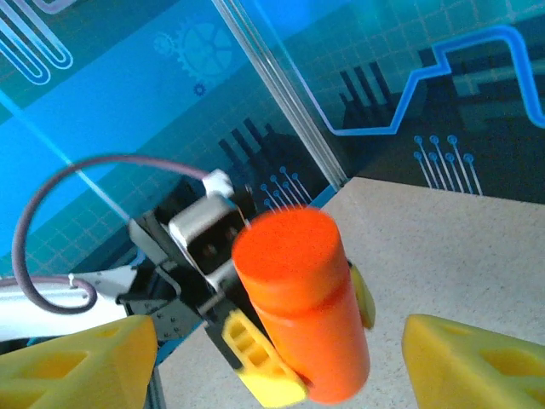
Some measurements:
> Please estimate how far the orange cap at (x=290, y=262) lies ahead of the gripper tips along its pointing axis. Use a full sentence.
In the pointing direction, the distance still to close between the jaws and the orange cap at (x=290, y=262) is 5.0 cm.
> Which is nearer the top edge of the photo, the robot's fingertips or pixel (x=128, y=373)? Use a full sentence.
The robot's fingertips are closer to the top edge than pixel (x=128, y=373).
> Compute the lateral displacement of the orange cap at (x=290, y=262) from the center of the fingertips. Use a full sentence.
Compared with the fingertips, the orange cap at (x=290, y=262) sits off to the side by 0.6 cm right.
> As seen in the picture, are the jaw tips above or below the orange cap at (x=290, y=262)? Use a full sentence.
In the picture, the jaw tips are below the orange cap at (x=290, y=262).
